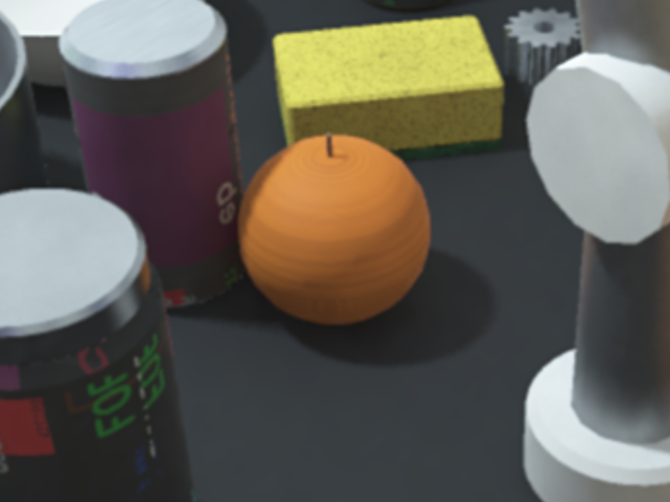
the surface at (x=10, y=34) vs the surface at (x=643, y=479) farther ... The surface at (x=10, y=34)
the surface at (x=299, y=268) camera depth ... 59.7 cm
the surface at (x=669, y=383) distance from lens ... 51.0 cm
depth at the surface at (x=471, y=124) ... 72.7 cm
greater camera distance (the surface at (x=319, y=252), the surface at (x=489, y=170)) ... The surface at (x=489, y=170)
